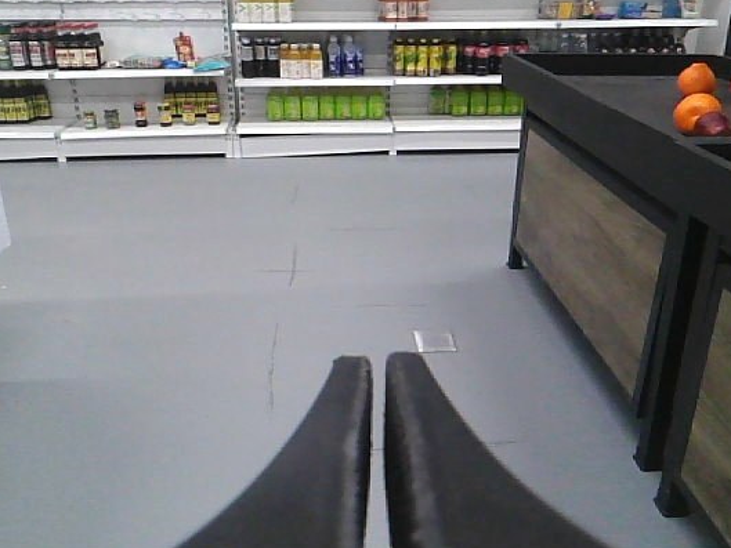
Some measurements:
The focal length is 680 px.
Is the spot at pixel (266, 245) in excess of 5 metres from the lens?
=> No
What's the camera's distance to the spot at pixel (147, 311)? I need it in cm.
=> 225.8 centimetres.
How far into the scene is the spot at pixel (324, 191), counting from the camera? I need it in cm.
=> The depth is 339.5 centimetres.
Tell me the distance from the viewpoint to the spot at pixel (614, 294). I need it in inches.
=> I'd say 64.6 inches.
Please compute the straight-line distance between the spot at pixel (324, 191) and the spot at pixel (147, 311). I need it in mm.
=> 1354 millimetres or so.
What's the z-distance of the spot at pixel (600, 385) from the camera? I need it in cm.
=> Somewhere near 183.7 centimetres.
